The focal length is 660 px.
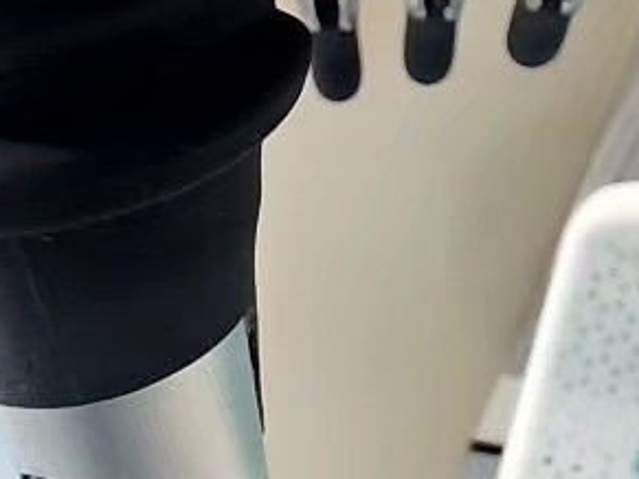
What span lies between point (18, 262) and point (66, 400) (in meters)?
0.016

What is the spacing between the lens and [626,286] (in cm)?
32.1

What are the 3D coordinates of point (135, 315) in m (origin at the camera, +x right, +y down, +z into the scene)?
(-0.017, 0.007, 0.067)

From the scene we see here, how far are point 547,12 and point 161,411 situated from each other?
4.92 inches

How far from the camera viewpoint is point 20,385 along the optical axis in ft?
0.227

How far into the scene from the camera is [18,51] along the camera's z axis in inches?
1.90

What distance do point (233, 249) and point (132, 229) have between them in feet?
0.041

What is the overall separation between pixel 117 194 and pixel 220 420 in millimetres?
33

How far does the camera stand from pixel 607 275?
0.318 metres

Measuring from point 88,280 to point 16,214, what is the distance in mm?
10

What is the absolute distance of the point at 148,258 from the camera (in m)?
0.064

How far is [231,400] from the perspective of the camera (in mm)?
79

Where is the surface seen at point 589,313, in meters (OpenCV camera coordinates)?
(0.136, 0.038, 0.325)

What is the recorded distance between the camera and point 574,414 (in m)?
0.345

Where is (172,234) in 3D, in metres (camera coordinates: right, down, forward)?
(-0.013, -0.001, 0.065)

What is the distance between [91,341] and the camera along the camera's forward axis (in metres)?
0.067

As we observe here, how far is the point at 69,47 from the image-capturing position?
0.050 metres

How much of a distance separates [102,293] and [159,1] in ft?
0.091
